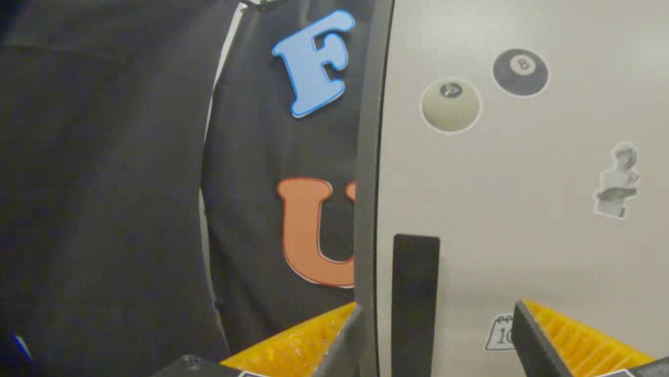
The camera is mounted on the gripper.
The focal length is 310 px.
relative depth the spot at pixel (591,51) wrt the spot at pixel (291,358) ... 5.6 cm
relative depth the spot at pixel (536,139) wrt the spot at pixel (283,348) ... 7.0 cm
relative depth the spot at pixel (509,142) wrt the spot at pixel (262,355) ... 8.4 cm
